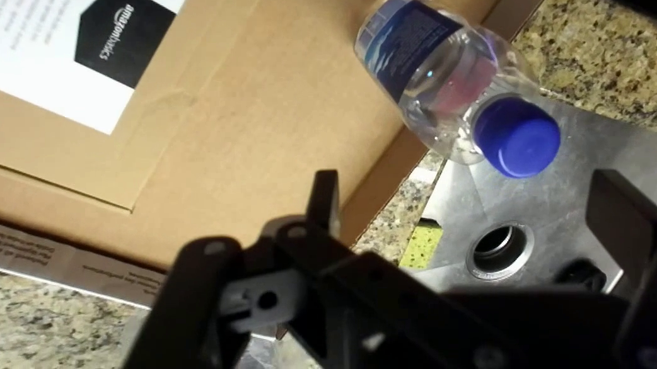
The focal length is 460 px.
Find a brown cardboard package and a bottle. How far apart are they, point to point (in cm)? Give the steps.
Brown cardboard package: pixel (258, 109), depth ≈ 35.0 cm
Bottle: pixel (454, 77), depth ≈ 22.3 cm
Gap in the image plane ≈ 12.8 cm
Depth gap = 35.0 − 22.3 = 12.7 cm
Straight-line distance = √(gap in the image plane² + depth gap²) = √(12.8² + 12.7²) = 18.0 cm
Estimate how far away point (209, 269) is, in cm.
10.0
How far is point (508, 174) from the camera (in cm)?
20.3
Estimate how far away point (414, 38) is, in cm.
25.4
